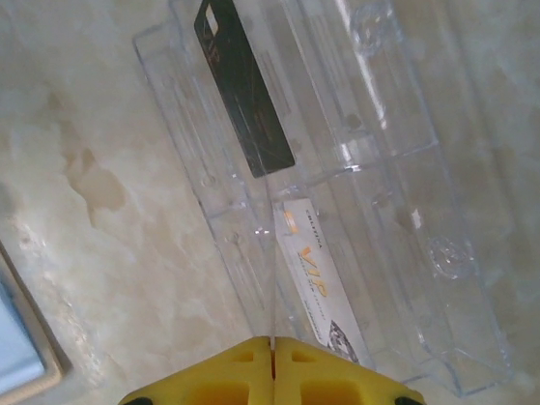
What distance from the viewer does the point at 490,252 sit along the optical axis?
247mm

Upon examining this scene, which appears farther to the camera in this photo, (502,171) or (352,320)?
(502,171)

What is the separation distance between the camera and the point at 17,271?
0.736 ft

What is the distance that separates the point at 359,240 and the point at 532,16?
0.17 m

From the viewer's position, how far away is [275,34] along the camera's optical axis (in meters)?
0.23

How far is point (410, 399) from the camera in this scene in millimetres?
62

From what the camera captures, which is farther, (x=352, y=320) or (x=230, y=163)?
(x=230, y=163)

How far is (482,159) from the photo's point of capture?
242mm

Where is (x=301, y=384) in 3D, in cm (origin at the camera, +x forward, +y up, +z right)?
(6.9, -3.4, 0.6)

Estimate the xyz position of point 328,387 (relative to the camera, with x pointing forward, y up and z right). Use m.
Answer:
(0.070, -0.035, 0.011)

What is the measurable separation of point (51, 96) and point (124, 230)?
88 millimetres

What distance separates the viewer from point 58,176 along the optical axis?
8.76 inches

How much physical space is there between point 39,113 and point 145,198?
77 mm

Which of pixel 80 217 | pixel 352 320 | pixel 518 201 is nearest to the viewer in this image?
pixel 352 320

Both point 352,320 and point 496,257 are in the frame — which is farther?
point 496,257

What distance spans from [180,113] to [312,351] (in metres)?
0.18

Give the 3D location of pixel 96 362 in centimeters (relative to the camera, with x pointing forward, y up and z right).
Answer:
(23.1, -10.0, -10.8)

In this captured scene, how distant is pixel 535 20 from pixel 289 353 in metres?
0.27

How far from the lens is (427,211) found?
0.793 feet

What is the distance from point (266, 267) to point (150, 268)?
7.1 cm

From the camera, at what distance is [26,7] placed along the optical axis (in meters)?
0.21

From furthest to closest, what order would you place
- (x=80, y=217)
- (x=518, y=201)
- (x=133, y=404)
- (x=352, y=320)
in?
(x=518, y=201), (x=80, y=217), (x=352, y=320), (x=133, y=404)

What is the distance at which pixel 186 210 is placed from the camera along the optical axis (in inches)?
9.04
